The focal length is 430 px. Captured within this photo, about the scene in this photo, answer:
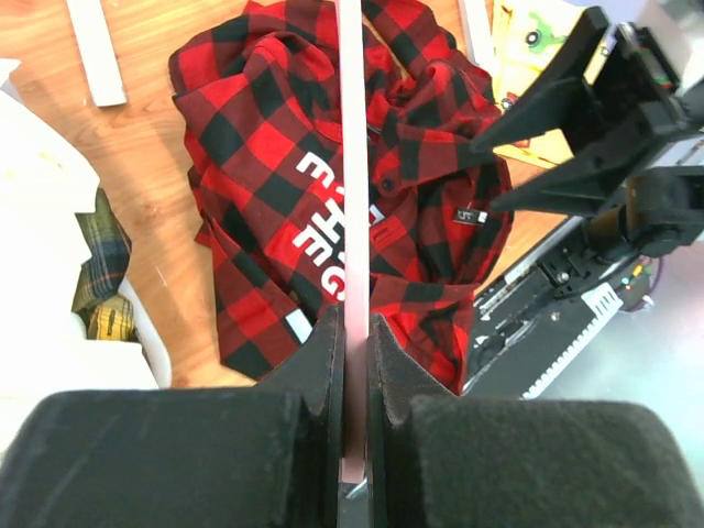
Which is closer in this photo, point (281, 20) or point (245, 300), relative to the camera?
point (245, 300)

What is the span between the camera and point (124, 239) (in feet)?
1.015

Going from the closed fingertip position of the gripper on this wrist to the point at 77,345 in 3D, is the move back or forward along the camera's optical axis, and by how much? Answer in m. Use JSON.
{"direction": "forward", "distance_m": 0.106}

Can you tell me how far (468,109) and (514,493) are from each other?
494 mm

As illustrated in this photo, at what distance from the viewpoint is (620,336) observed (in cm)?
55.0

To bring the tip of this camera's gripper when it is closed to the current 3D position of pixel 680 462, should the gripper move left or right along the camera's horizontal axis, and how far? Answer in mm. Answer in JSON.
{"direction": "right", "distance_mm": 24}

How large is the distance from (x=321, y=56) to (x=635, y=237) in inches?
15.95

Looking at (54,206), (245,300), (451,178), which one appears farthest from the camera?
(451,178)

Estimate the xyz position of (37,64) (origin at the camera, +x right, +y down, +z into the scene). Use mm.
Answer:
(-326, -207, 431)

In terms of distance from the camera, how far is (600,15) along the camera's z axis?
0.269 metres

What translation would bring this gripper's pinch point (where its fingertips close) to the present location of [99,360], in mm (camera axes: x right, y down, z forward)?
(-154, 37, 104)

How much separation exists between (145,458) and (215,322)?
0.411m

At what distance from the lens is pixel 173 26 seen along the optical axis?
1.580ft

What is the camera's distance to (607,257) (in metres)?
0.537

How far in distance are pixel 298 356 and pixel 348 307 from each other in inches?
1.01

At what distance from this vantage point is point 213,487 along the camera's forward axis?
29 millimetres

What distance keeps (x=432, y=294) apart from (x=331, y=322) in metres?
0.307

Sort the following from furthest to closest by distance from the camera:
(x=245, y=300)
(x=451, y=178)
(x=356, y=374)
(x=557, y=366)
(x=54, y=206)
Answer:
(x=557, y=366) → (x=451, y=178) → (x=245, y=300) → (x=54, y=206) → (x=356, y=374)

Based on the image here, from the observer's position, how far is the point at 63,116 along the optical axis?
0.426m

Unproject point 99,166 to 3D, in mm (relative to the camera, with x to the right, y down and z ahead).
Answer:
(-259, -101, 424)

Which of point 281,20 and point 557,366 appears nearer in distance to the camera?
point 281,20

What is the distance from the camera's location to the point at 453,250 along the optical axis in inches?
18.89

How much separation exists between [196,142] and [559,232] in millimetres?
451

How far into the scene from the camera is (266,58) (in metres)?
0.413

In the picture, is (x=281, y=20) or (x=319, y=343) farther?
(x=281, y=20)

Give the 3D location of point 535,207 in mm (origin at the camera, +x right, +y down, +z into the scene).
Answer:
(134, -46, 325)

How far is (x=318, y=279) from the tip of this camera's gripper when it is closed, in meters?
0.265
